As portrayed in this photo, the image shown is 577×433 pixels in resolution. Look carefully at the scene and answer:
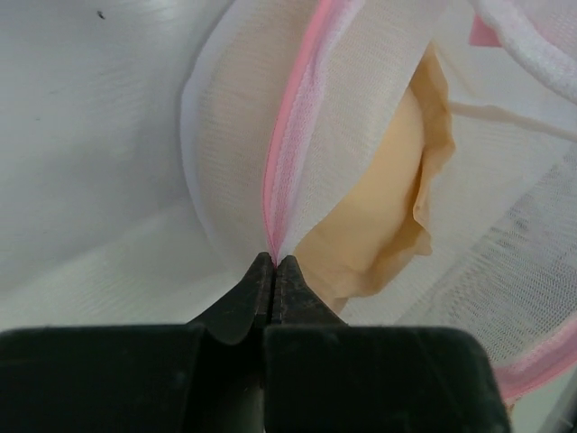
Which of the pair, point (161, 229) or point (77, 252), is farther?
point (161, 229)

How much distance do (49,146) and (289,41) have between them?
0.121 metres

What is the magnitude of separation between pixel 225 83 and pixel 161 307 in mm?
121

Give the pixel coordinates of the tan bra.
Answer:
[383,216]

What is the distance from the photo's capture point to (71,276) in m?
0.156

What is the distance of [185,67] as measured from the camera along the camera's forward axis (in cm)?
15.6

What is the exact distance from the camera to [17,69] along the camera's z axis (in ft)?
0.400

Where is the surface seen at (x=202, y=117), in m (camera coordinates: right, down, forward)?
(-0.042, -0.049, 0.168)

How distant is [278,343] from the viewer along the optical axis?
0.034m

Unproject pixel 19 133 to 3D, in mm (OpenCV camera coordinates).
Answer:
(-100, -32, 128)

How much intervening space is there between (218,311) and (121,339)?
5.4 cm

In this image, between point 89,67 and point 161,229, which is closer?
point 89,67

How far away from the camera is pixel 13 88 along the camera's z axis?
0.123 metres

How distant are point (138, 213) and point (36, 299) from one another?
0.182 feet

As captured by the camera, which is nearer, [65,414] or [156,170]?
[65,414]

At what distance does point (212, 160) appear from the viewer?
174 millimetres

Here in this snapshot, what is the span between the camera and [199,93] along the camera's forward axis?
16.4 cm

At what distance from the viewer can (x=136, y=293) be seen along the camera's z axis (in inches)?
7.05
